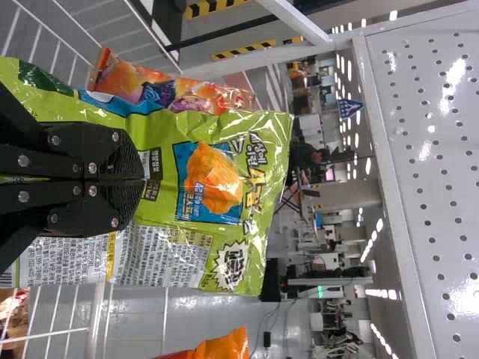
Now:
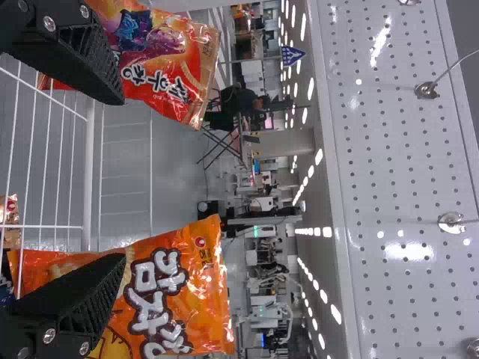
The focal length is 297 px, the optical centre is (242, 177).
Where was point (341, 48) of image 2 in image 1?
[405, 99]
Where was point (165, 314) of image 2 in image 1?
out of view
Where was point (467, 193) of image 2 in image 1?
out of view
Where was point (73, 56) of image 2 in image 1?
on the gripper
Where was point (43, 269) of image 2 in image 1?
out of view
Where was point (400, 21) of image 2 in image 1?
out of view
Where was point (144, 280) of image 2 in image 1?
out of view
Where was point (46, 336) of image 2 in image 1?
out of view
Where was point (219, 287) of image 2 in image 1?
out of view
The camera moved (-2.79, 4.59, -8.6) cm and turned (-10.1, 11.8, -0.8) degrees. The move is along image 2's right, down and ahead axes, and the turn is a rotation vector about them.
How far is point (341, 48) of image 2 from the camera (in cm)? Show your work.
Match in image 1: (405, 99)
Lens distortion: small
Without the rotation = (405, 99) rotated by (10.1, -11.8, 0.8) degrees = (341, 51)
Parallax in y = 51 - 48 = 3 px, too small to triangulate
Depth ≈ 41.9 cm
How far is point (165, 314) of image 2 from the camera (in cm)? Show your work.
Match in image 1: out of view, so can't triangulate
Depth ≈ 33.0 cm
